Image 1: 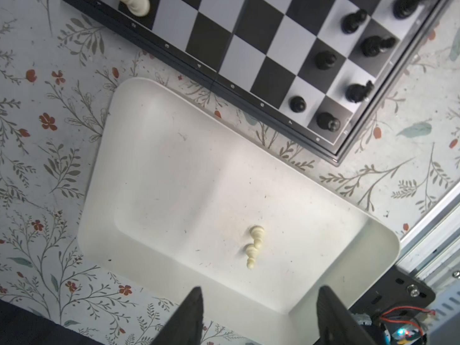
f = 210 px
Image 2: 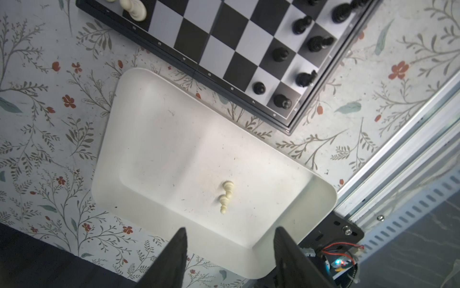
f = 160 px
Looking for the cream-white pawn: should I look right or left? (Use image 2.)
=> Left
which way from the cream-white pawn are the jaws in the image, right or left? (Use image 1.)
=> Right
